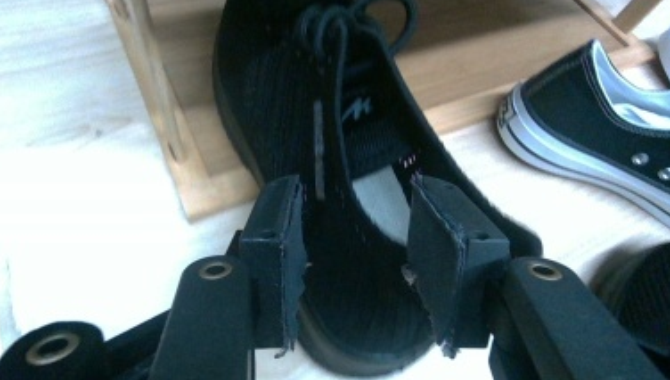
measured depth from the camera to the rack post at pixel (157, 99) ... 7.3 inches
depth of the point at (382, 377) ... 8.0 inches
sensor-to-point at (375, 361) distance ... 6.8 inches
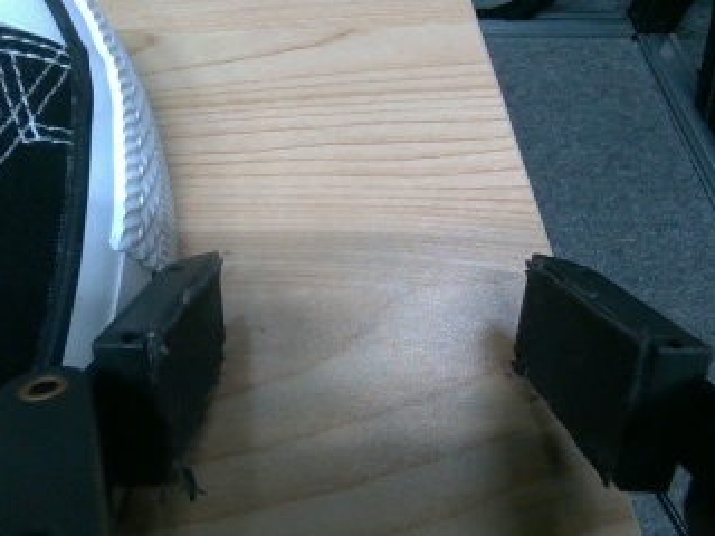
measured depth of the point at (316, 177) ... 5.1 inches
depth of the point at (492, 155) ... 5.4 inches
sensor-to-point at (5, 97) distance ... 3.3 inches
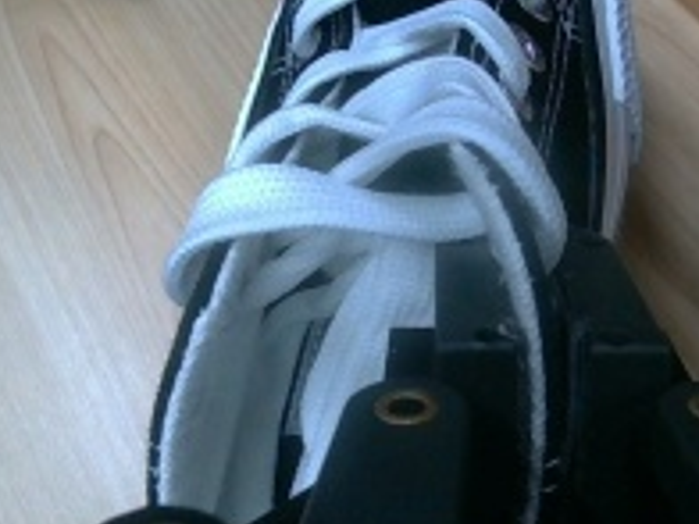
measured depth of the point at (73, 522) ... 9.2 inches
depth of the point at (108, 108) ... 11.2 inches
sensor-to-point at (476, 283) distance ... 3.6 inches
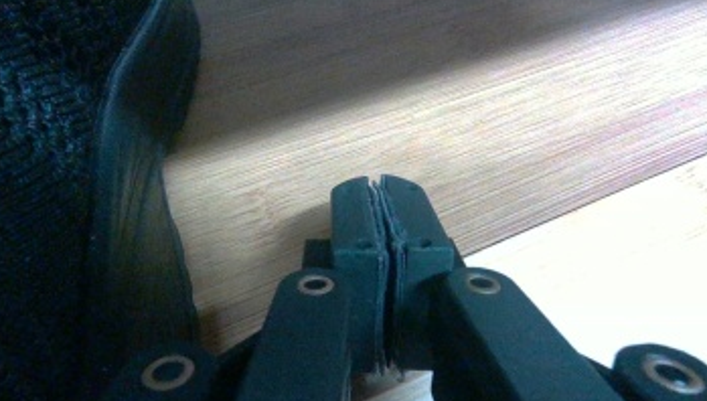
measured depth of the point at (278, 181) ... 4.9 inches
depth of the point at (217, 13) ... 6.6 inches
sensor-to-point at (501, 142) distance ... 5.3 inches
